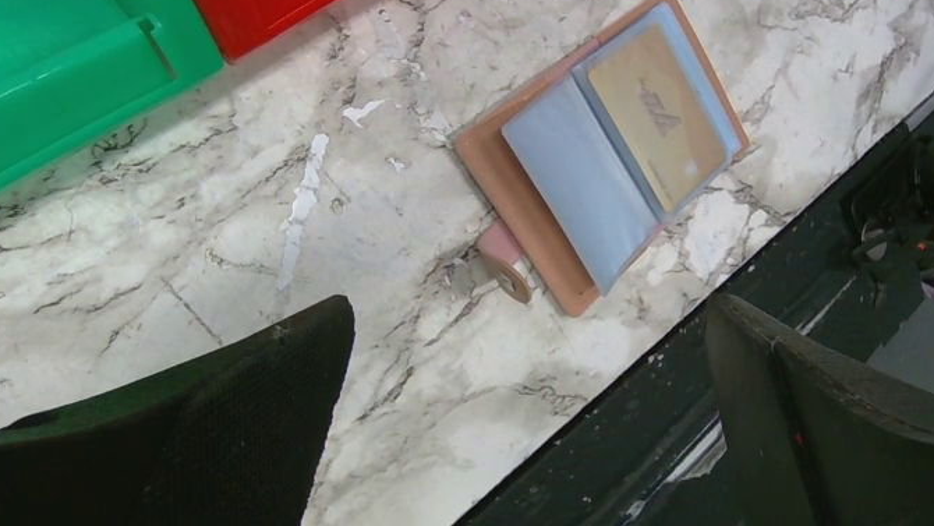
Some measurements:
If the robot picked up the gold card and set it down at the green bin at <45, 63>, would the object move farther from the camera or closer to the camera?

Closer

Is the green bin at <45, 63> left or right of the fingertips from this viewpoint?

Left

Looking at this photo, which direction (right or left) should the gripper shift to line up with the gold card?

Right

